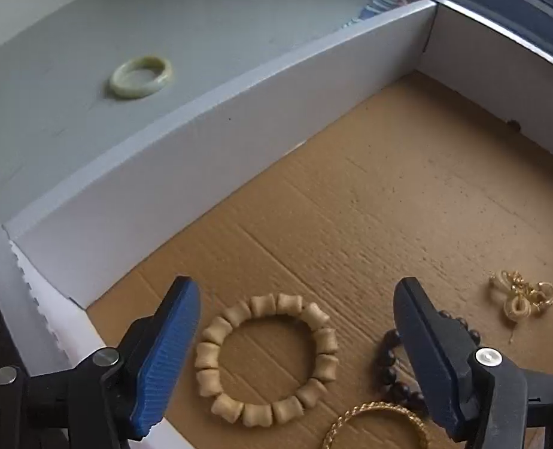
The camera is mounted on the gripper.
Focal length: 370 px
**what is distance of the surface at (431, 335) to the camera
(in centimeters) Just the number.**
8.3

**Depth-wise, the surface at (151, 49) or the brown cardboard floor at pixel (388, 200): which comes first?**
brown cardboard floor at pixel (388, 200)

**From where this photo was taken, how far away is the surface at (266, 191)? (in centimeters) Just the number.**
29.1

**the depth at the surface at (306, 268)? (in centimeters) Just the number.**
25.4

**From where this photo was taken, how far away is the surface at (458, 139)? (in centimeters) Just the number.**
33.8

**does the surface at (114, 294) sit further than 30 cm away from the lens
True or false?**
False.

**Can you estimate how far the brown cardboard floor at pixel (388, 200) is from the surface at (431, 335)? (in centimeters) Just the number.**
21.9

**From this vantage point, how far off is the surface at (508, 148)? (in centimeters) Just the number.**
33.5

